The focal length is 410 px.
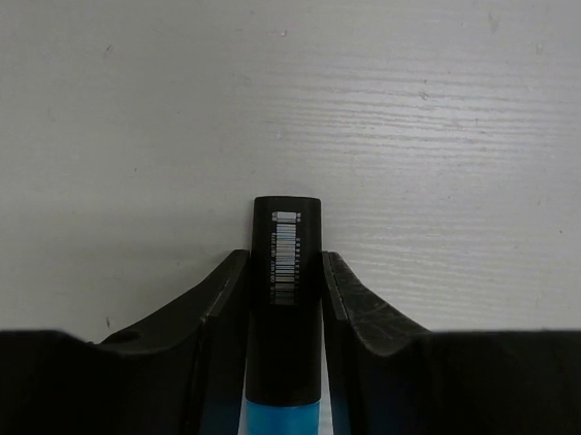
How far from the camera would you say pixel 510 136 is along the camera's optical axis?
0.489ft

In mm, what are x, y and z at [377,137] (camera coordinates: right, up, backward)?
(32, 30, -150)

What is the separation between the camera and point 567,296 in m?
0.153

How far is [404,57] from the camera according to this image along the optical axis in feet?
0.485

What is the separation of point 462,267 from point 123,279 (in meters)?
0.129

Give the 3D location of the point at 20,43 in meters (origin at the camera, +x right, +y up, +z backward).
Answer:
(-0.099, 0.064, -0.149)

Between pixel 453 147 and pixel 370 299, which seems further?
pixel 453 147

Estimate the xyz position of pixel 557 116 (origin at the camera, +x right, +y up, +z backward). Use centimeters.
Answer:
(10.1, 3.8, -14.8)

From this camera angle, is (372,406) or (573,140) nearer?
(372,406)

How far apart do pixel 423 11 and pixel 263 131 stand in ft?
0.243

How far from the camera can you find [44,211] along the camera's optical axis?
153 millimetres

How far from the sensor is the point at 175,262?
15.4 centimetres

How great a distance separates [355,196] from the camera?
0.151 m

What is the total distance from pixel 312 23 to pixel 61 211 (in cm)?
11.7

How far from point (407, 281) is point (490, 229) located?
38 mm

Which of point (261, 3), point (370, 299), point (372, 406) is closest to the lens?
point (372, 406)

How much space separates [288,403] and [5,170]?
0.436 ft

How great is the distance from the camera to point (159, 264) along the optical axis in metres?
0.154

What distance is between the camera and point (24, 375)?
0.033 meters

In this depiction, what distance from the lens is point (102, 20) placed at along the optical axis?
14.8 cm

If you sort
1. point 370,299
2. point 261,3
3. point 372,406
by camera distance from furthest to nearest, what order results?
point 261,3 > point 370,299 > point 372,406

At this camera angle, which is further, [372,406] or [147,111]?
[147,111]

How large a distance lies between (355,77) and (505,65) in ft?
0.186
